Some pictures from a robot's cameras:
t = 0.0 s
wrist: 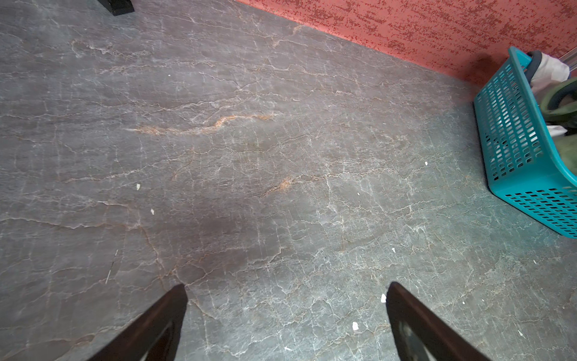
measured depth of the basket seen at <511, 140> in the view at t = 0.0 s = 14.6 in
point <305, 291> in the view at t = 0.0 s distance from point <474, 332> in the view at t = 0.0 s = 9.0 in
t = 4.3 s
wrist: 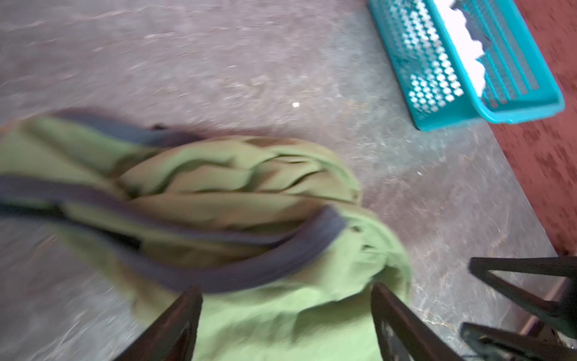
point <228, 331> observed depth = 6.0 in
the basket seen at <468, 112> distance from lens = 11.3 in
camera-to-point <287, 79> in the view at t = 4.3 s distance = 11.7 in
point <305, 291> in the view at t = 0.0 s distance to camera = 8.3 in
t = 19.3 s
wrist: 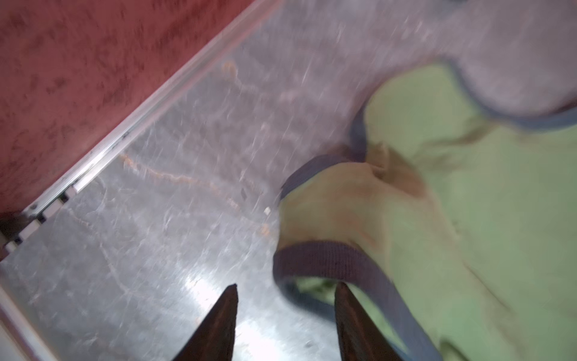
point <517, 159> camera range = 8.7 in
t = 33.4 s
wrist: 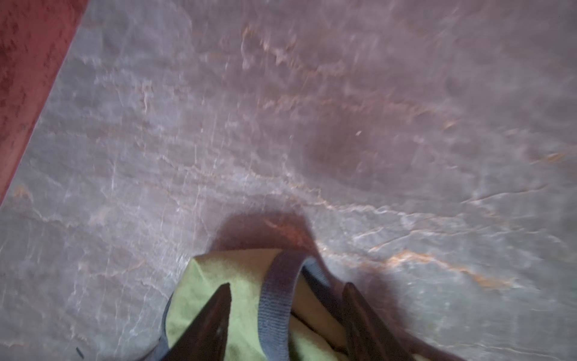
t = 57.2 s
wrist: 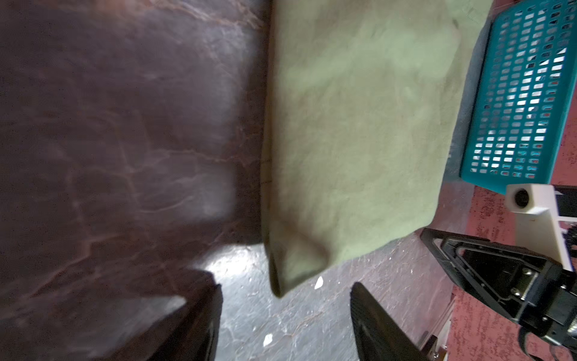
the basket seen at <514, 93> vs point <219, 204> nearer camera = point <219, 204>
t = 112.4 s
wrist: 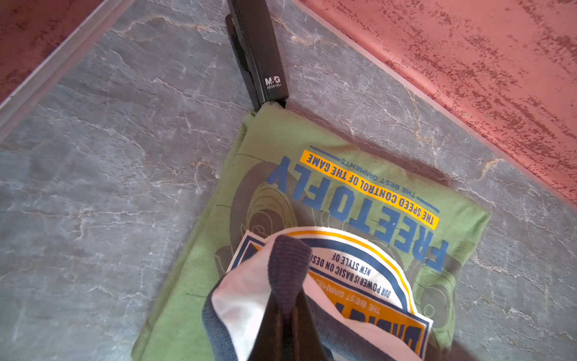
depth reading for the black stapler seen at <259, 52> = 6.6 in
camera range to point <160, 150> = 6.8 in
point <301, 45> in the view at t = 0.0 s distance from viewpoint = 15.3 in
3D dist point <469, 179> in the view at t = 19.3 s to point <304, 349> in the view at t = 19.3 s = 9.1 in
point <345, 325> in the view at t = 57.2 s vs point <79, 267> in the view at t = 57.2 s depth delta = 4.8 in
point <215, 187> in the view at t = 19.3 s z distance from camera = 8.6 in
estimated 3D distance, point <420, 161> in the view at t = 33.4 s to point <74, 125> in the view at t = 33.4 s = 10.8 in
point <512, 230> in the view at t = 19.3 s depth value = 8.2 in
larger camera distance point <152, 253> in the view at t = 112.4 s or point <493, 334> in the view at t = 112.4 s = point <493, 334> in the view at t = 112.4 s
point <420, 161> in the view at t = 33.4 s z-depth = 5.6 in
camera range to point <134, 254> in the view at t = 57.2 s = 2.9 in
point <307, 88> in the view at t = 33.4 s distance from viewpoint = 5.9 in
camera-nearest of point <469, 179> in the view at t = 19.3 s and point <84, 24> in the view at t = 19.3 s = point <84, 24> in the view at t = 19.3 s
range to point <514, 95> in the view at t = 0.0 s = 15.8 in
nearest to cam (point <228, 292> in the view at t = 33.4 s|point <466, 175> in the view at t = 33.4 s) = point <228, 292> in the view at t = 33.4 s
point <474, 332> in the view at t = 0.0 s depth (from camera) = 9.9 in
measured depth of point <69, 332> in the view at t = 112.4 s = 5.6 in
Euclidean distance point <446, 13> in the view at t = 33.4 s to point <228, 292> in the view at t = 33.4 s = 8.2 in
